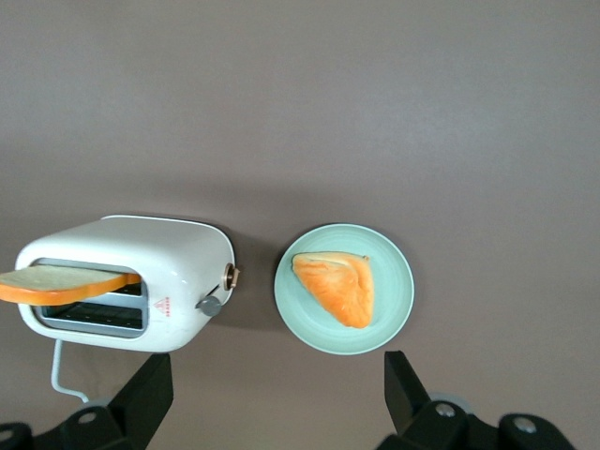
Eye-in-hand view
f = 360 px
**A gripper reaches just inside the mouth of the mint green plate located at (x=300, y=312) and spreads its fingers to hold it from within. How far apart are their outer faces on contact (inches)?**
7 inches

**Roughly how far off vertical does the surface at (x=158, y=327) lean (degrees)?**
88°

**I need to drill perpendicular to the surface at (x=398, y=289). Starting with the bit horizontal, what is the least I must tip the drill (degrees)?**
81°

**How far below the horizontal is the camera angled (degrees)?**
77°

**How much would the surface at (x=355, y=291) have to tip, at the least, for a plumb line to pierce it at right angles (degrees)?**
37°

